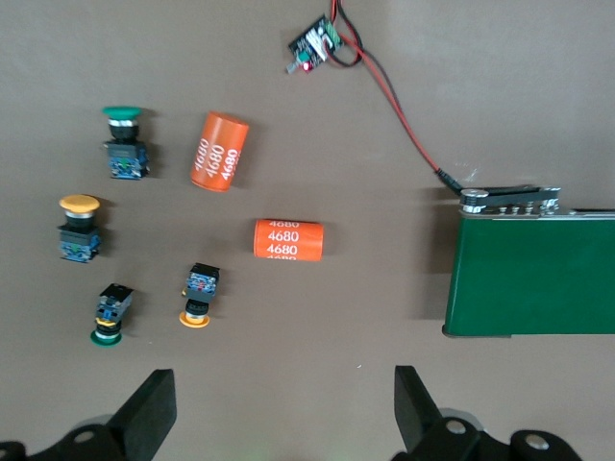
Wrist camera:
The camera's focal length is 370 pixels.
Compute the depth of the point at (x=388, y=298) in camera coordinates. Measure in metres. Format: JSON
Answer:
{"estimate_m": 0.511}
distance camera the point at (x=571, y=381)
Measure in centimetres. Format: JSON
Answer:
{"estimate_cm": 56.8}
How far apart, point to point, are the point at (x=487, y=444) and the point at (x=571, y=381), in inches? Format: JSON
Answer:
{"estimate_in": 23.9}
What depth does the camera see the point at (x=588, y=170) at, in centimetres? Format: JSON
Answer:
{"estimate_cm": 45.2}
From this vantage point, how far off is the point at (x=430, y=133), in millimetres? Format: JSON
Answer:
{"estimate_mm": 434}
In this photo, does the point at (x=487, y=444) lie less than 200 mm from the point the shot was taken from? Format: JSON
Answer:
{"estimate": true}
